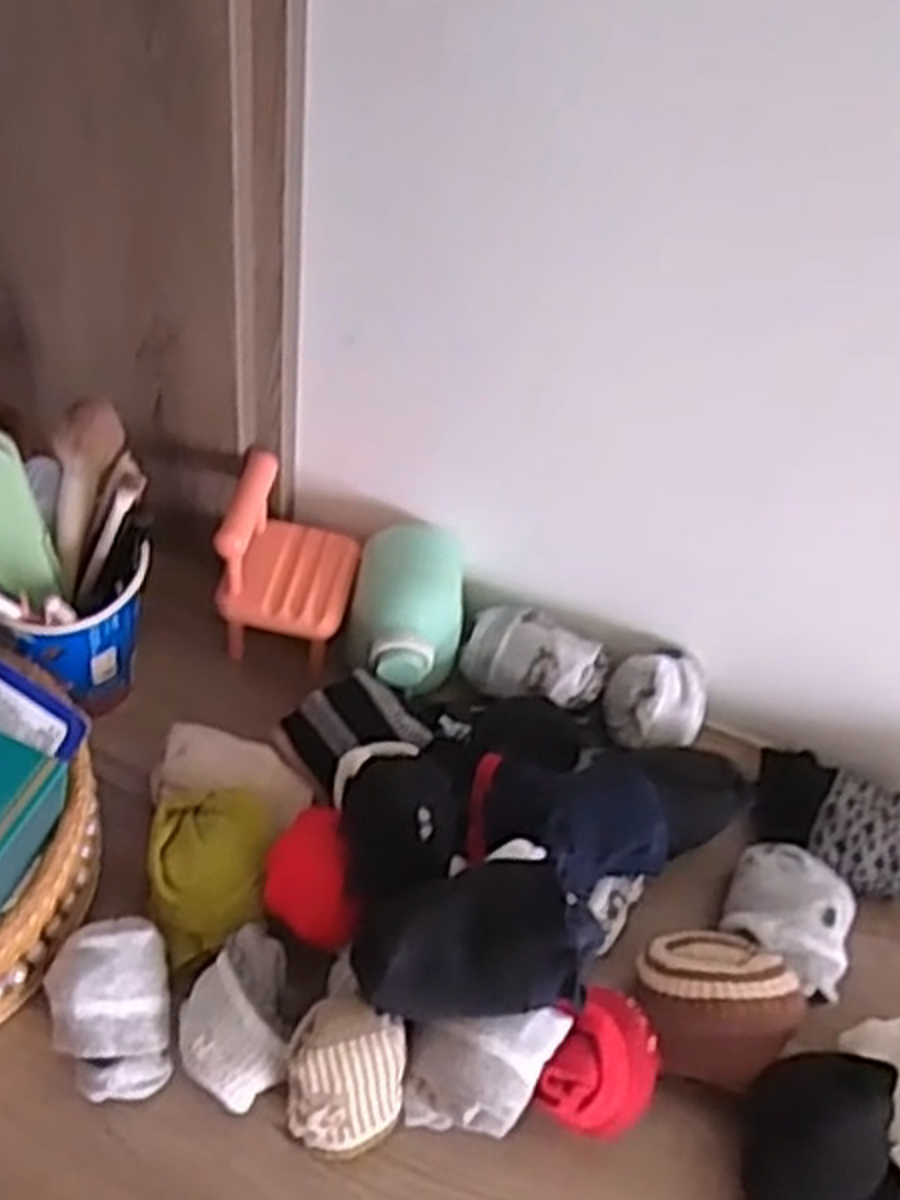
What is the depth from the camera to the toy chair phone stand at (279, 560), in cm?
71.7
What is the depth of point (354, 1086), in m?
0.539
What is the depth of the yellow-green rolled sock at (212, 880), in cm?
61.8
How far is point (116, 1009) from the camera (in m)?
0.557
